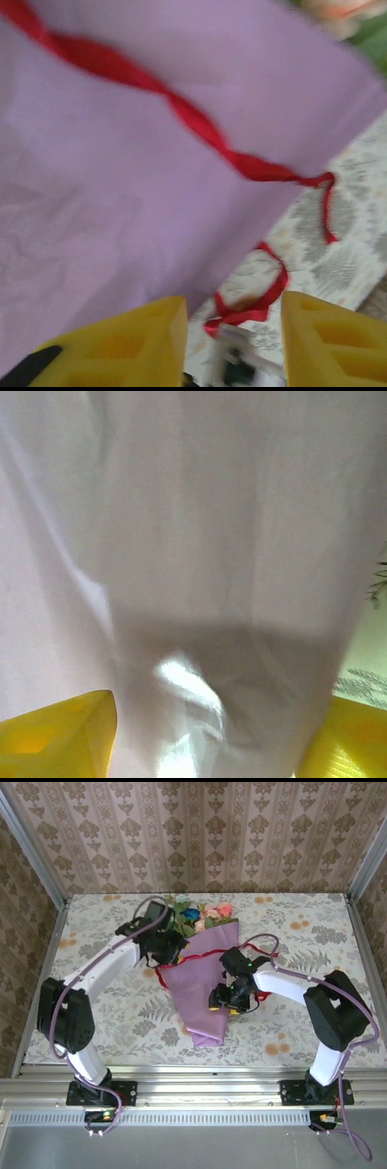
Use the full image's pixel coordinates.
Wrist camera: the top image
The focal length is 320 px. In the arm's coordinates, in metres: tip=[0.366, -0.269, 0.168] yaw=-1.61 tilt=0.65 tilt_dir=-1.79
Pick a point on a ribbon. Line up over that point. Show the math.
Ribbon: pixel (96, 59)
Going straight down, the gripper lands at: (92, 154)
Offset right in the image ≈ 0.013 m
Offset up in the image ≈ 0.052 m
Image right, in the arm's axes = (cos(yaw), sin(yaw)) = (cos(-1.61), sin(-1.61)) = (-0.039, -0.999)
Image up, in the arm's axes = (-sin(yaw), cos(yaw)) = (0.999, -0.039)
Move = offset right * image right + offset up * image up = 0.013 * (-0.039, -0.999) + 0.052 * (0.999, -0.039) = (0.051, -0.015) m
New position = tip + move = (0.366, -0.269) + (0.051, -0.015) = (0.417, -0.284) m
Distance to move = sqrt(0.051^2 + (-0.015)^2) = 0.053 m
Lined up before the move (within 0.02 m)? 0.053 >= 0.02, so no
